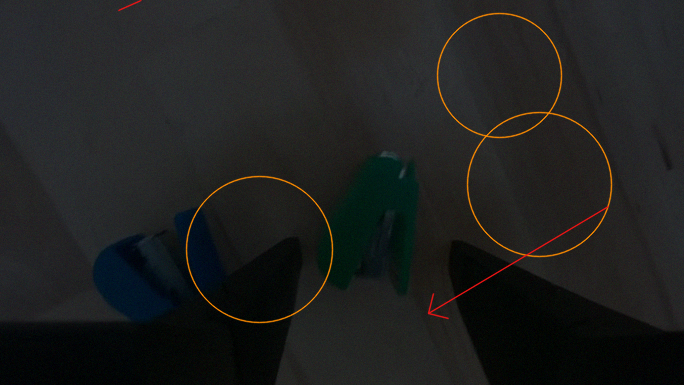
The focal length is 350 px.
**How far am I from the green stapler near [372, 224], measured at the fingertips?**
2.4 centimetres

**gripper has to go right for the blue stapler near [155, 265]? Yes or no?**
No

